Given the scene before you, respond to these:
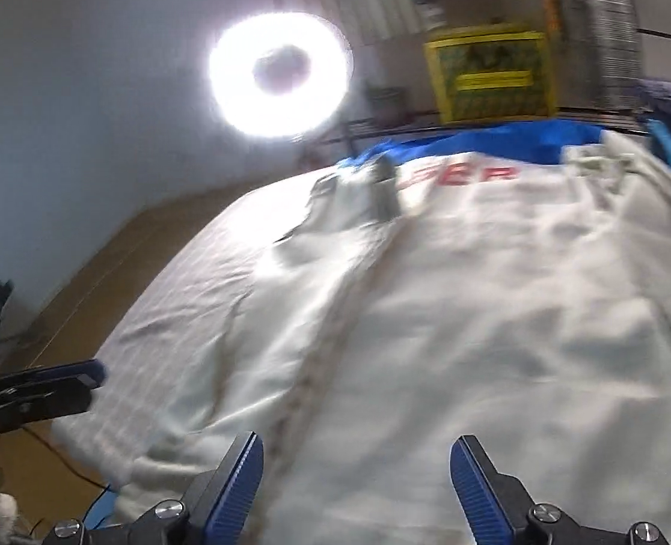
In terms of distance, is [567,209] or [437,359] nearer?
[437,359]

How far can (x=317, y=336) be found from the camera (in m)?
0.279

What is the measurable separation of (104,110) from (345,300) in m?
2.661

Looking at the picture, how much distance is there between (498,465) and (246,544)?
6.12 inches

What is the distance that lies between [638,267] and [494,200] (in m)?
0.184

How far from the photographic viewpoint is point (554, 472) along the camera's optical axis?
146 mm

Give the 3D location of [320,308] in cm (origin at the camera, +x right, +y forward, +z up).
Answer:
(-1.2, 29.5, -2.9)

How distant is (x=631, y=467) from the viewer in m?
0.126

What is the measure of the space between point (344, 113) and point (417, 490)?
50.60 inches

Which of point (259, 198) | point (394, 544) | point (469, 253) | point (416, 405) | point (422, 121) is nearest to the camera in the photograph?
point (394, 544)

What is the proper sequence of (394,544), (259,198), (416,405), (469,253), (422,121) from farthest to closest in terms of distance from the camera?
(422,121) → (259,198) → (469,253) → (416,405) → (394,544)

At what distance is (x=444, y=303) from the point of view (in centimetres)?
27.6

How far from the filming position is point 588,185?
0.352 metres

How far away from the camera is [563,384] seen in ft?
0.605

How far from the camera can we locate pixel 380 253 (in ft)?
1.176

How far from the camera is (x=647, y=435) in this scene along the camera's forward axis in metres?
0.133

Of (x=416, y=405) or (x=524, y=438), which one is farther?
(x=416, y=405)

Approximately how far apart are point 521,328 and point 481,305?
38 mm

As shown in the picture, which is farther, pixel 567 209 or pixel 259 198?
pixel 259 198

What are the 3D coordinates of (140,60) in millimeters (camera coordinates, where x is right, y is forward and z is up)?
(-1159, 1718, 1339)

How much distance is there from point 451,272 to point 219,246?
396 millimetres

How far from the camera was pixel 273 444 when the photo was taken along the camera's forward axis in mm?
220

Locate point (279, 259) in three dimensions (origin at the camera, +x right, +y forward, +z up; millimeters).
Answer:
(-60, 389, 15)
